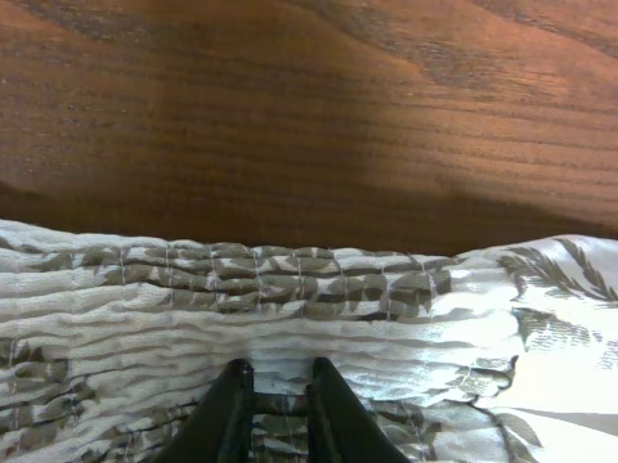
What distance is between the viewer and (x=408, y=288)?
0.317 ft

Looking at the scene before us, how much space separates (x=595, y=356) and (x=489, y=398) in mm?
27

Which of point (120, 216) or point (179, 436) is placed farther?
point (120, 216)

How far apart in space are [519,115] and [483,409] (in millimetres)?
78

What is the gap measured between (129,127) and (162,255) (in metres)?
0.03

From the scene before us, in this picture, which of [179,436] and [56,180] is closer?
[179,436]

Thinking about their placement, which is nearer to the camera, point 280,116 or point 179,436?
point 179,436

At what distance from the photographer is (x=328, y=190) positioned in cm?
10.5

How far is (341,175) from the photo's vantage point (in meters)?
0.11

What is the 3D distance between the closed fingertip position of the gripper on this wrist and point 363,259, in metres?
0.04

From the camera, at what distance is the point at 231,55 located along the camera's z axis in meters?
0.10

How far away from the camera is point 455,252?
0.12m

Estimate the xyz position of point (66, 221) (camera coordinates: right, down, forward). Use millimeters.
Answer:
(-54, -2, 89)

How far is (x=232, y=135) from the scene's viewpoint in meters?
0.10

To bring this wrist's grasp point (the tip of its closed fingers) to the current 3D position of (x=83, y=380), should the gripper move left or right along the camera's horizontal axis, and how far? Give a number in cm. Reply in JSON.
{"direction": "left", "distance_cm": 3.8}

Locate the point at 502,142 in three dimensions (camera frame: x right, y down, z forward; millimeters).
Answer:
(52, -24, 118)

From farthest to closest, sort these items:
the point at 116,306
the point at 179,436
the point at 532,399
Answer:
1. the point at 532,399
2. the point at 116,306
3. the point at 179,436

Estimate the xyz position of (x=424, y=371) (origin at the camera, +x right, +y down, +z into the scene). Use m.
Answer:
(0.026, 0.032, 0.099)

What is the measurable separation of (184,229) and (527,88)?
99 mm

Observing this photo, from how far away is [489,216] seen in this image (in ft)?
0.39

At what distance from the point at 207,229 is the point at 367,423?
0.06 metres

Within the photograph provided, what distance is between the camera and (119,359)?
0.278 feet

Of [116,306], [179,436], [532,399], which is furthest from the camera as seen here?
[532,399]

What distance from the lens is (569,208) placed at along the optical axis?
12.6cm

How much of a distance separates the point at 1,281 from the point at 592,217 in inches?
6.02

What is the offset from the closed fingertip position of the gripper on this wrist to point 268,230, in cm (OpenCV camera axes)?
(-0.1, -3.4, 0.7)

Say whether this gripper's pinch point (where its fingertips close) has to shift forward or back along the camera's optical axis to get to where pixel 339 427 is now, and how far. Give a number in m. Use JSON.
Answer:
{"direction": "back", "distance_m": 0.029}
